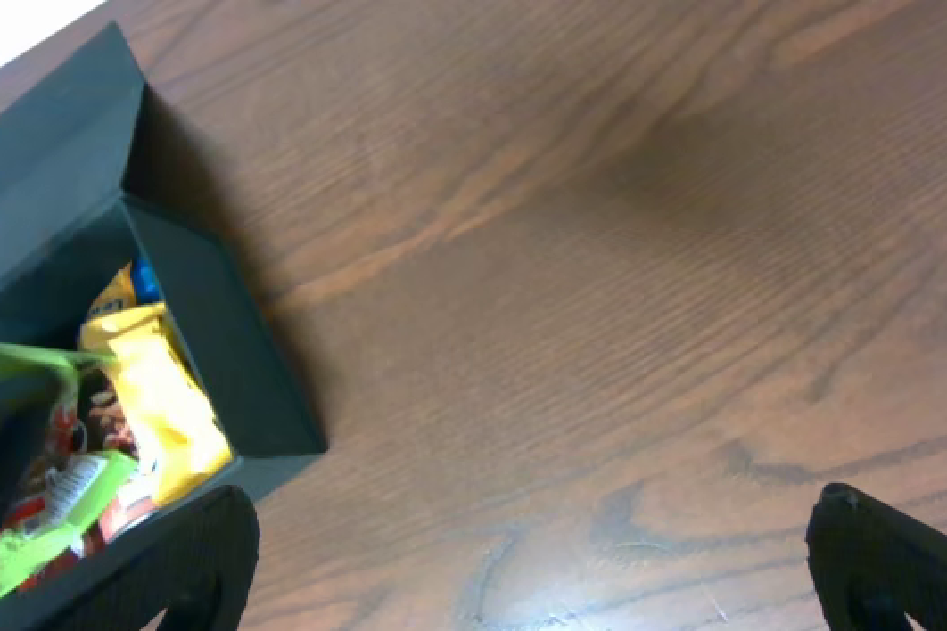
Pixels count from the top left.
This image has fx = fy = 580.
Input: how much further forward from fingertips to the yellow packet near (182, 446)
Output: The forward distance from the fingertips along the tool axis to the yellow packet near (182, 446) is 0.178 m.
Input: For alignment with the yellow packet near (182, 446), would you move the gripper left or right?
Output: From the hand's current position, the yellow packet near (182, 446) is to the left.
